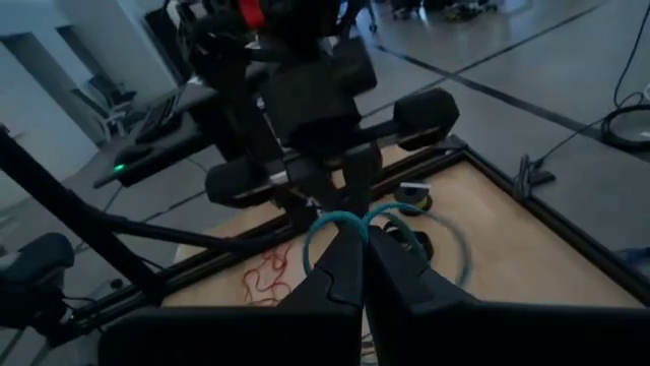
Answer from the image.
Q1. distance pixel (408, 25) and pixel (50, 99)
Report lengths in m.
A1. ~5.02 m

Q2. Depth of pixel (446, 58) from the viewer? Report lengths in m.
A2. ~3.19 m

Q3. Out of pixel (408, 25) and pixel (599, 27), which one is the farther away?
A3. pixel (408, 25)

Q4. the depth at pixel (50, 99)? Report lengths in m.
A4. ~4.36 m

